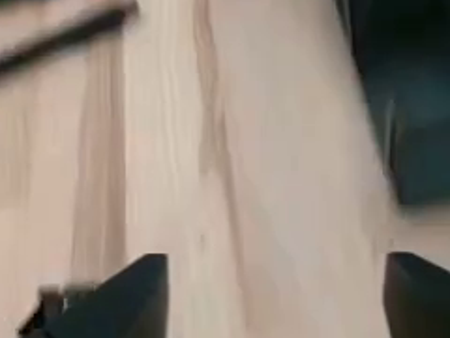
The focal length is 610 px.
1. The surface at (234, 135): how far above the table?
0.0 centimetres
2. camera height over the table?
20.8 centimetres
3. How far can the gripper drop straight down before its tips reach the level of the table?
10.7 centimetres
